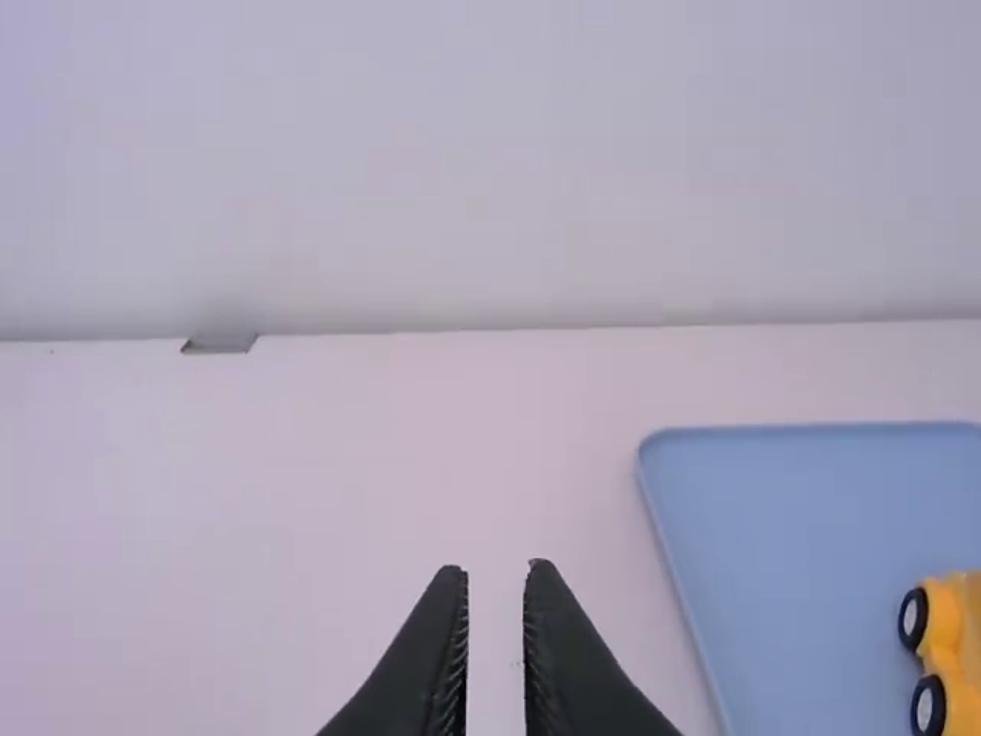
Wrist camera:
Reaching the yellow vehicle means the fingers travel 8 inches right, 5 inches down and 5 inches forward.
